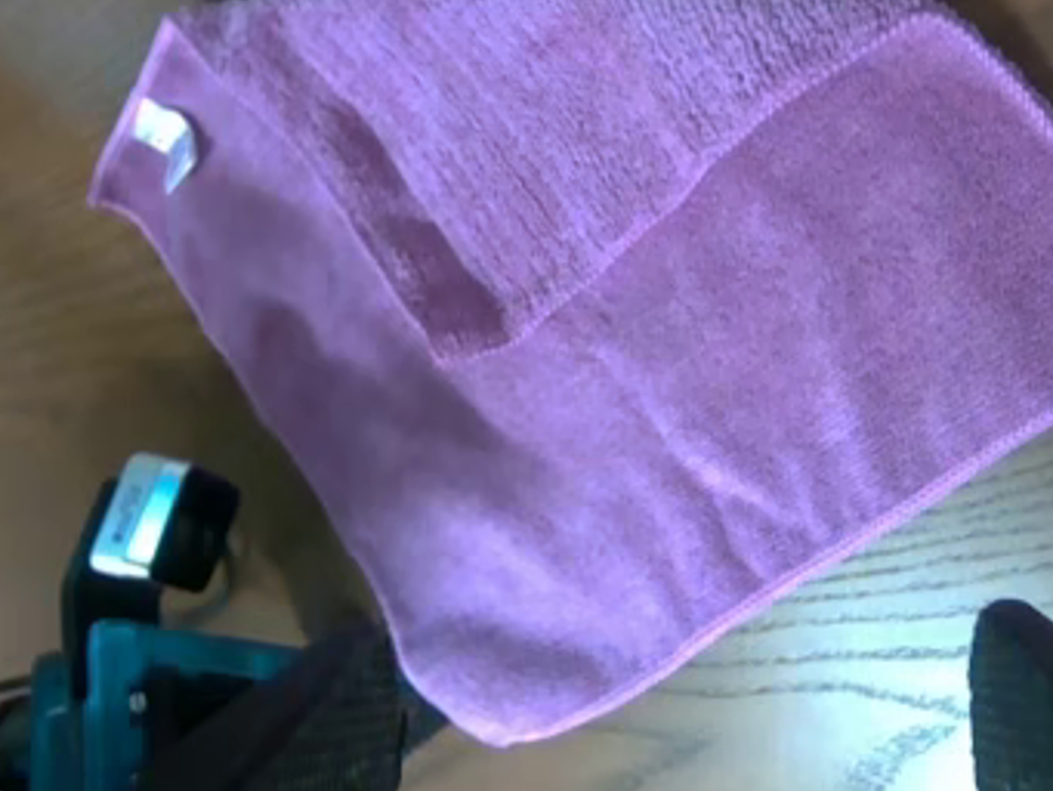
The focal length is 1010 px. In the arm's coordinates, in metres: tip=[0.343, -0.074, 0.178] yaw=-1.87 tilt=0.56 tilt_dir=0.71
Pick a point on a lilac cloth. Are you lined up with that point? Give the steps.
Lilac cloth: pixel (656, 258)
Going straight down, the gripper lands at: (1007, 364)
Offset right in the picture ≈ -0.103 m
Offset up in the picture ≈ 0.023 m
Picture right, in the arm's axes = (cos(yaw), sin(yaw)) = (cos(-1.87), sin(-1.87)) = (-0.295, -0.956)
Picture up, in the arm's axes = (-sin(yaw), cos(yaw)) = (0.956, -0.295)
Move = offset right · picture right + offset up · picture up = -0.103 · (-0.295, -0.956) + 0.023 · (0.956, -0.295) = (0.052, 0.092) m
Goal = tip + move = (0.343, -0.074) + (0.052, 0.092) = (0.395, 0.018) m
Length of the move = √(0.052² + 0.092²) = 0.106 m
Lined up (within 0.02 m)? 0.106 ≥ 0.02, so no
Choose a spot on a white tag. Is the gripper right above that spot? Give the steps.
White tag: pixel (162, 131)
Going straight down, the gripper lands at: (1007, 364)
Offset right in the picture ≈ -0.324 m
Offset up in the picture ≈ 0.066 m
Picture right, in the arm's axes = (cos(yaw), sin(yaw)) = (cos(-1.87), sin(-1.87)) = (-0.295, -0.956)
Picture up, in the arm's axes = (-sin(yaw), cos(yaw)) = (0.956, -0.295)
Move = offset right · picture right + offset up · picture up = -0.324 · (-0.295, -0.956) + 0.066 · (0.956, -0.295) = (0.159, 0.290) m
Goal = tip + move = (0.343, -0.074) + (0.159, 0.290) = (0.502, 0.216) m
Length of the move = √(0.159² + 0.290²) = 0.331 m
Lined up (within 0.02 m)? 0.331 ≥ 0.02, so no
